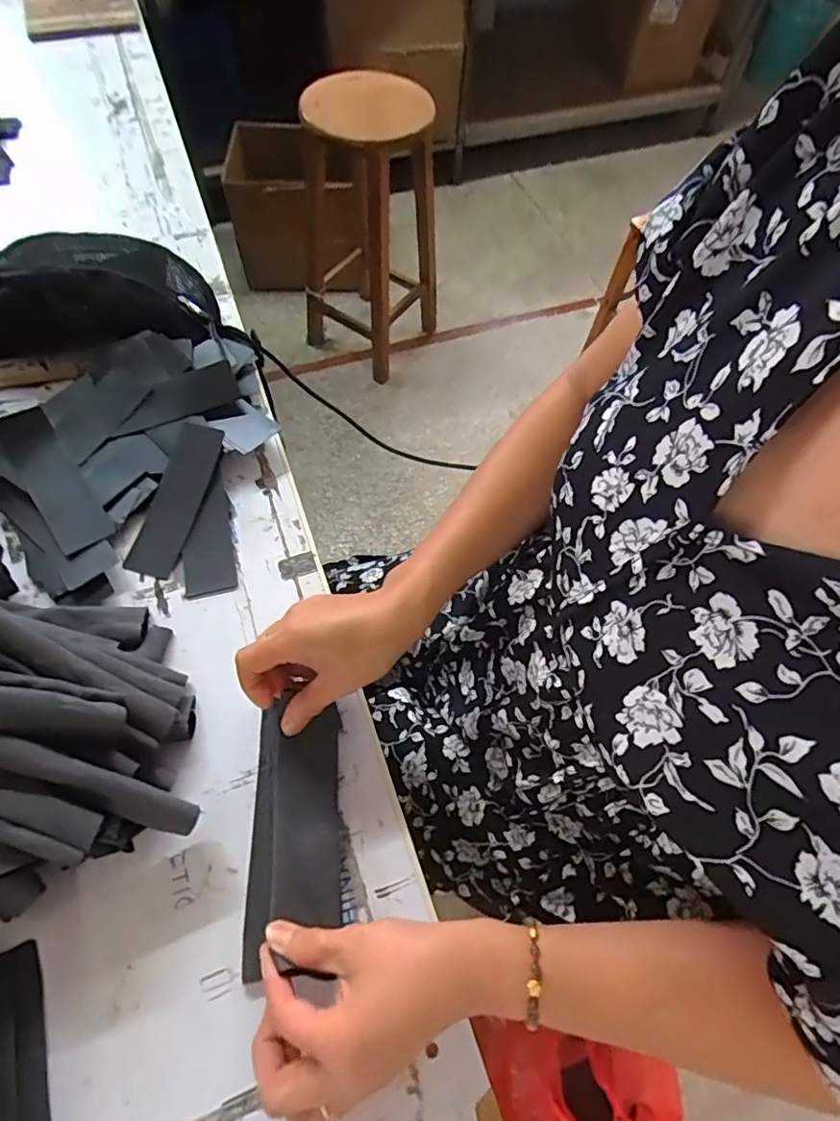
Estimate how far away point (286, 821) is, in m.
0.384
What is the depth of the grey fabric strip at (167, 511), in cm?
52.4
